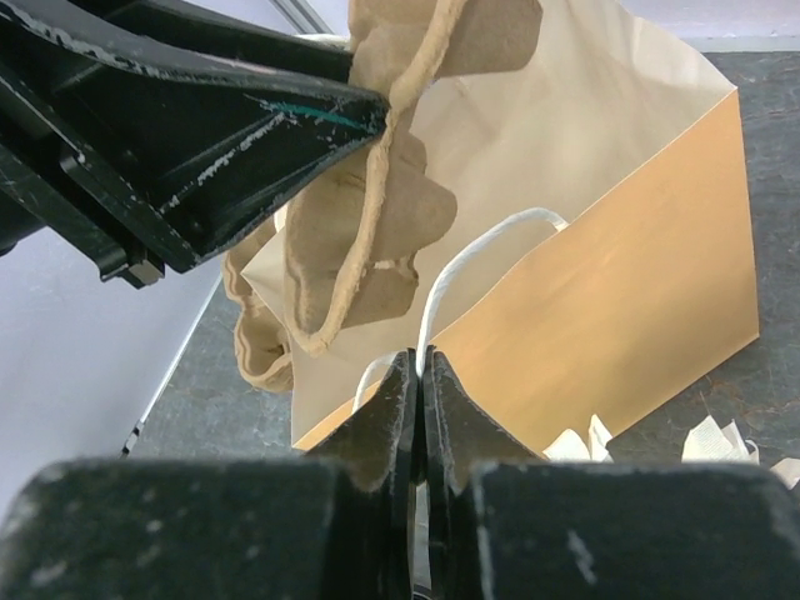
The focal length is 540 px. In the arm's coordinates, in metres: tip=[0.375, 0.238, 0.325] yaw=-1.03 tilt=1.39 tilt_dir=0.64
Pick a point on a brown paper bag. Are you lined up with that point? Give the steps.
Brown paper bag: at (594, 313)
Spot straight below the gripper: (639, 496)
Gap right in the image ≈ 0.023 m, ignoring height (the point only appears left of the landing spot because of the viewpoint)
Gap up in the image ≈ 0.064 m
Image right, in the arm's axes = (cos(yaw), sin(yaw)) = (cos(-1.03), sin(-1.03)) = (0.515, -0.857)
Image up, in the arm's axes = (-sin(yaw), cos(yaw)) = (0.857, 0.515)
Move = gap right × image right + gap up × image up = 0.023 × (0.515, -0.857) + 0.064 × (0.857, 0.515) = (0.067, 0.013) m
Goal = tip + move = (0.375, 0.238) + (0.067, 0.013) = (0.442, 0.251) m
Distance to move = √(0.067² + 0.013²) = 0.068 m
Lined up (within 0.02 m)? 0.068 ≥ 0.02, so no
